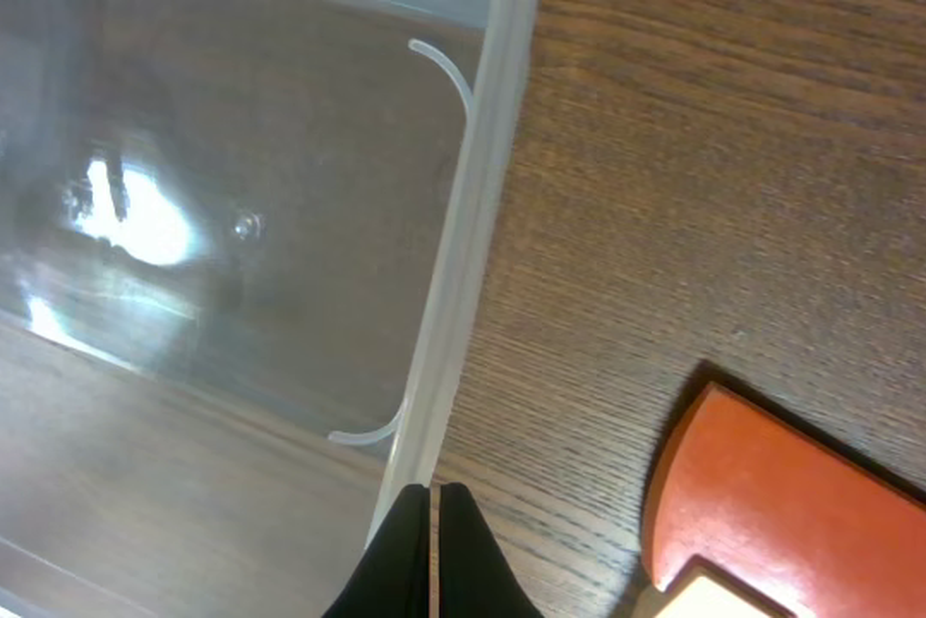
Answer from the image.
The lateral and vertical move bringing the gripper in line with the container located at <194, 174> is 3.5 in to the left and 1.2 in up.
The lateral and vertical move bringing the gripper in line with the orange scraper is 4.8 in to the right and 2.7 in down.
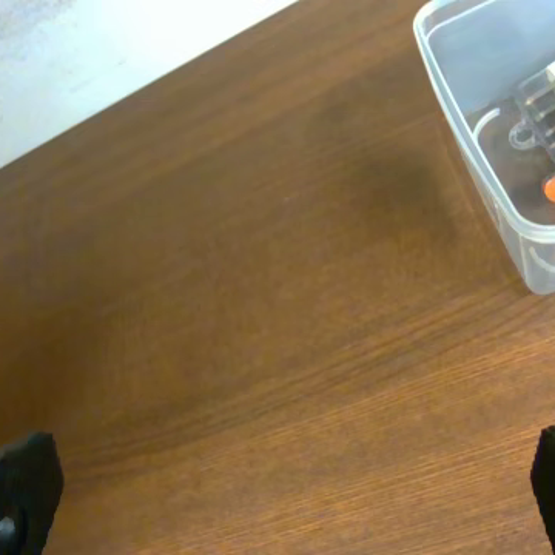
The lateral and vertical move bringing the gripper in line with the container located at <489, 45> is 5.0 in to the right and 2.6 in up.
